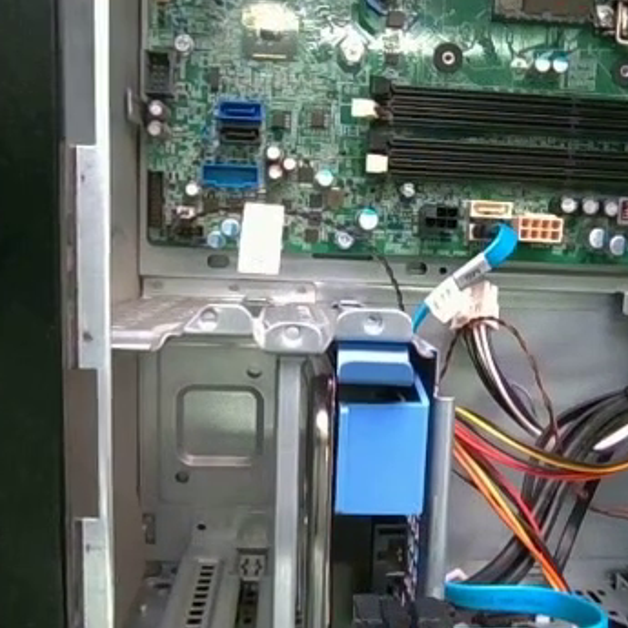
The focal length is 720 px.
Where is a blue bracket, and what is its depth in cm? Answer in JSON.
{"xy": [383, 399], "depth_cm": 16.7}
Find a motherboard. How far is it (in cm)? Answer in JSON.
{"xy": [408, 75], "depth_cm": 29.2}
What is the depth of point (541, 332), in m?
0.325
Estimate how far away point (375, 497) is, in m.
0.168
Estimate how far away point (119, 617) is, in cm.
24.4
